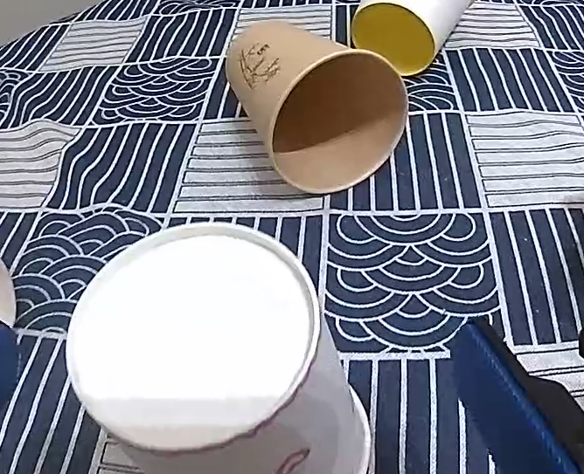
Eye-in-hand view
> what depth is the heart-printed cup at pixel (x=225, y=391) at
Approximately 3.7in.
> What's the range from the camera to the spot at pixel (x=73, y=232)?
Approximately 9.7in.
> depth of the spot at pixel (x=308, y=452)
Approximately 4.4in.
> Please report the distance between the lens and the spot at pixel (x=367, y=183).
Approximately 10.0in.
